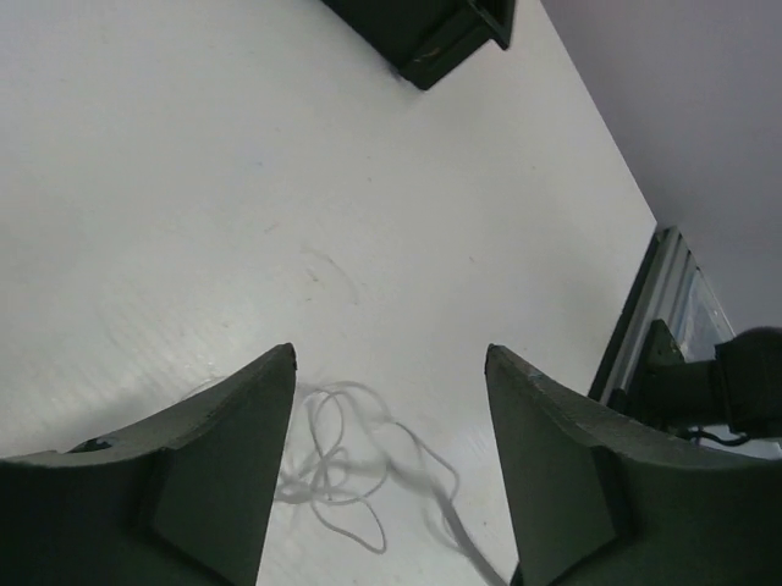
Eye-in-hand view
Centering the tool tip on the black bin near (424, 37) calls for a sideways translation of 22 mm to the right.
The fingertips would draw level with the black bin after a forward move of 269 mm.
